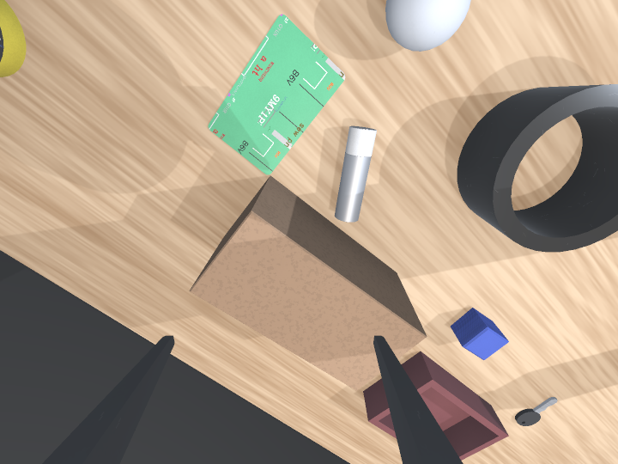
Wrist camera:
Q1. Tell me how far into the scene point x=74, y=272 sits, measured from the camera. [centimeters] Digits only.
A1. 25.7

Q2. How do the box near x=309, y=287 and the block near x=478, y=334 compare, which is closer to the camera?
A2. box

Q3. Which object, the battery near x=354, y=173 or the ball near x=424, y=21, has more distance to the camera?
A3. battery

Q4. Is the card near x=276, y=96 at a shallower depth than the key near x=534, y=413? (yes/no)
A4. yes

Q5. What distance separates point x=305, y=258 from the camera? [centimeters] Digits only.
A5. 16.1

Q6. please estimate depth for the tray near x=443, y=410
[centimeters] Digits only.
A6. 32.3

